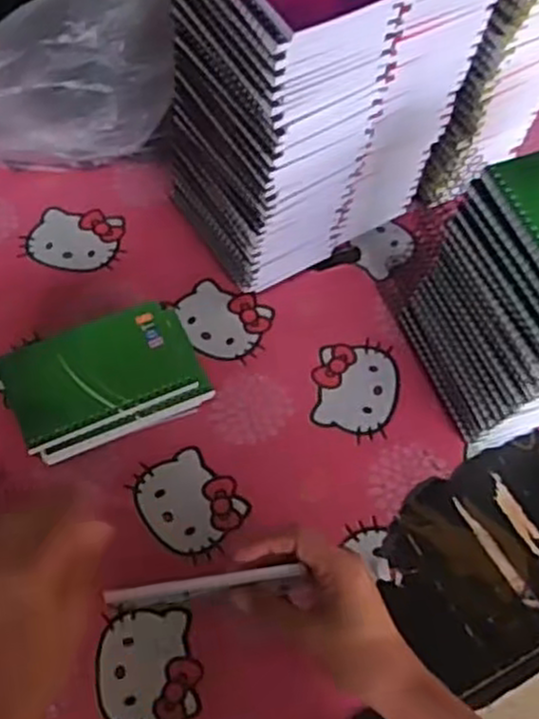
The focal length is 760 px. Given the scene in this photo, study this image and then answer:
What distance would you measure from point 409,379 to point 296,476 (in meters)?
0.14

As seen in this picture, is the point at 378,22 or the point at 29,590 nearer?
the point at 29,590

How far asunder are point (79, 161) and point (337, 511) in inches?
16.15

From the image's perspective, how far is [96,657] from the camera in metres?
0.54

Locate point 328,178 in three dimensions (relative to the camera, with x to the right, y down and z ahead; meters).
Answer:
(0.045, -0.139, 0.601)

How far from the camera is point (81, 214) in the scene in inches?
28.73

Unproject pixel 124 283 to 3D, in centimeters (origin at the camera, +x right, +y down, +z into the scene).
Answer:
(-13.3, -6.9, 69.3)

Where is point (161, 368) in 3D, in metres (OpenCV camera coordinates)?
(-0.082, 0.007, 0.578)

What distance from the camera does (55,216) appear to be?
725mm

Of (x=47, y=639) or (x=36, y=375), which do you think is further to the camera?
(x=36, y=375)

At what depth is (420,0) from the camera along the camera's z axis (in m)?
0.50

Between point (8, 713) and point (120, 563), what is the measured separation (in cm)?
16.3

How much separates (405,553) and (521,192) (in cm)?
27.7

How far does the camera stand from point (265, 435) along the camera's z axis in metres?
0.63

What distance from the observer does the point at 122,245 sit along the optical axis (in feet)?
2.35

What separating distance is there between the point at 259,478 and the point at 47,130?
36.6 cm

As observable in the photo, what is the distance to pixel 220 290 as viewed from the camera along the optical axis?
695 millimetres

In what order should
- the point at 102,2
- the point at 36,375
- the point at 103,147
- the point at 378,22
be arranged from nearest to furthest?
the point at 378,22 → the point at 36,375 → the point at 102,2 → the point at 103,147

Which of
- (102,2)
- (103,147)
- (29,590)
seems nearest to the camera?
(29,590)

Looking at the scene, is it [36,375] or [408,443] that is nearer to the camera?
[36,375]

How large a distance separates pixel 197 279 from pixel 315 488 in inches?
8.68

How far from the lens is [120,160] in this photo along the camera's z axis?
0.75m

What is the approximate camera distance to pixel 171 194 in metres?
0.74
